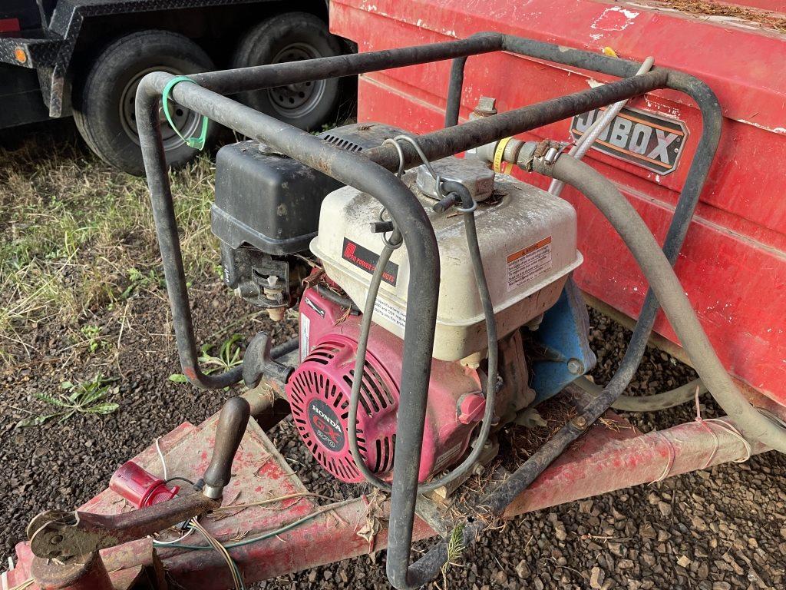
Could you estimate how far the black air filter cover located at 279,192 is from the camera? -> approximately 106.5 cm
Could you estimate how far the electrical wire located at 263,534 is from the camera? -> approximately 106.7 cm
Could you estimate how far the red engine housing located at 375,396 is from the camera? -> approximately 100.5 cm
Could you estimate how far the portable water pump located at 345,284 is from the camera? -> approximately 100.1 cm
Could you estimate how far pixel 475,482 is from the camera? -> approximately 110.0 cm
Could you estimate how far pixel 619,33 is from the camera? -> approximately 113.3 cm
